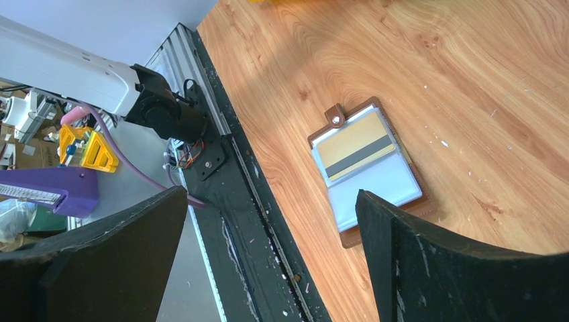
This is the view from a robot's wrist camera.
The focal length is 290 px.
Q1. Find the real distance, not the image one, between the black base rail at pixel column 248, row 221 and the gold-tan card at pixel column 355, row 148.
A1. around 19.2 centimetres

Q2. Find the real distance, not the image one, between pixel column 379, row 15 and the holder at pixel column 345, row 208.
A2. around 25.7 centimetres

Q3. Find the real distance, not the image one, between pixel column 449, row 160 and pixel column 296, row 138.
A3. around 19.3 centimetres

